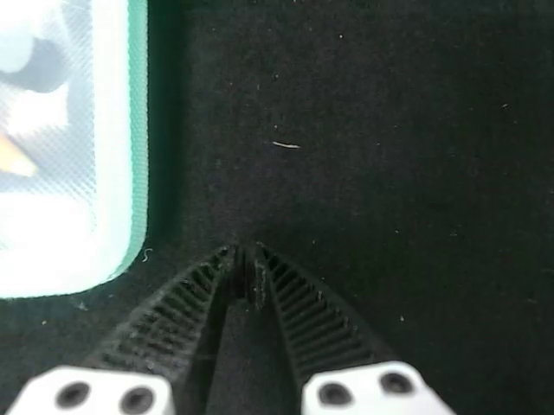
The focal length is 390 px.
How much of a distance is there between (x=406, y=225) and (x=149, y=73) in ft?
0.377

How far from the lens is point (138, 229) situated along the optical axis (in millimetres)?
141

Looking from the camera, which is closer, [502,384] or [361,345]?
[361,345]

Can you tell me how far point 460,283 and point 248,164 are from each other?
0.309 ft

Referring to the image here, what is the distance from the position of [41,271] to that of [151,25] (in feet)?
0.321

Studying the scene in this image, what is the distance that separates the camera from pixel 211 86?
0.152 meters

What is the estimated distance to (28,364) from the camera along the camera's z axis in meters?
0.149

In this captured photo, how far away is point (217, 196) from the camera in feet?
0.495

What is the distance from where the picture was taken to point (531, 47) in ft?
0.510

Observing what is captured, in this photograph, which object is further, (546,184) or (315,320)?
(546,184)

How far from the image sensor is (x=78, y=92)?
5.85 inches

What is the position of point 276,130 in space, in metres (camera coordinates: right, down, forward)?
(0.002, -0.027, 0.152)

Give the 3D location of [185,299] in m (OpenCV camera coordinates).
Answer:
(-0.023, 0.026, 0.104)

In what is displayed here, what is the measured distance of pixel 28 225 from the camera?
0.479ft

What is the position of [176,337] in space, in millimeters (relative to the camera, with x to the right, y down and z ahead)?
(-22, 32, 91)

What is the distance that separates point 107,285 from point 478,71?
0.543 feet

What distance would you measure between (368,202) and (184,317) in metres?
0.085

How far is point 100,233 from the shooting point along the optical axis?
0.135 meters

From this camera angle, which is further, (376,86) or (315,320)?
(376,86)

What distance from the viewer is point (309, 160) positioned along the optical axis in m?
0.152
